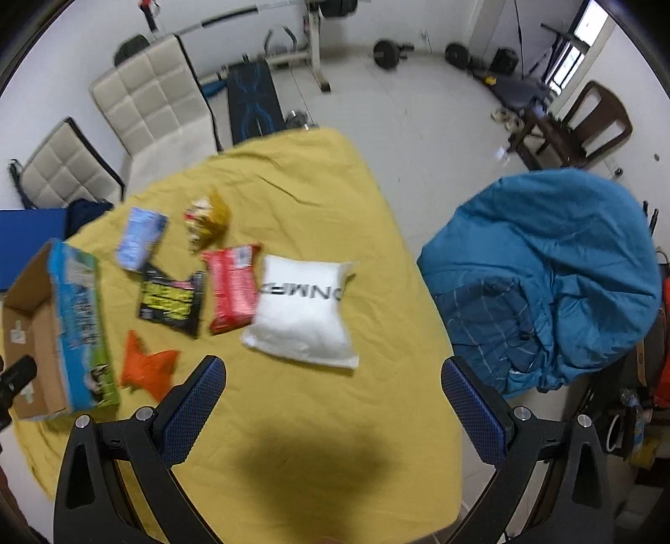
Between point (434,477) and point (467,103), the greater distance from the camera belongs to point (467,103).
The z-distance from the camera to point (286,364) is 26.6 cm.
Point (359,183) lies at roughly 32.2 cm from the camera.
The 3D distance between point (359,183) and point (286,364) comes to 24.2 cm.
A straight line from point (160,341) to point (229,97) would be 152.1 cm long.
